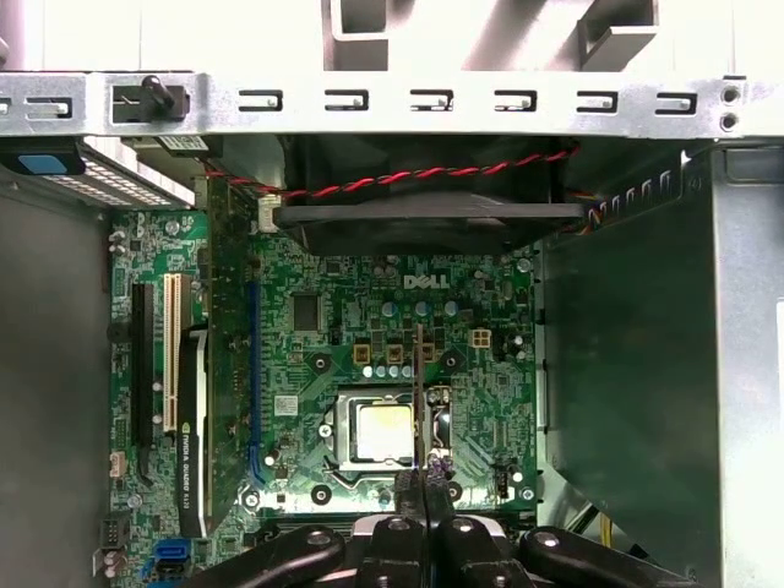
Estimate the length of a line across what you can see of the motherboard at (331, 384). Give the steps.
Physical size ≈ 24.2 cm
Edges: (112, 384), (533, 384)
Size in pixels = 533 - 112 = 421 px
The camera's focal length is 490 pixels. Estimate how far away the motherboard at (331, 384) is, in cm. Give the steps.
Depth = focal length * physical size / size in pixels = 490 * 24.2 / 421 = 28.2 cm
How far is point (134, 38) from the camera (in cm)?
29.4
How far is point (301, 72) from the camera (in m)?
0.124
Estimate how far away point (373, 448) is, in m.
0.273
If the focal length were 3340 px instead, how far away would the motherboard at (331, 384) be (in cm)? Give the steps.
Depth = focal length * physical size / size in pixels = 3340 * 24.2 / 421 = 192.0 cm
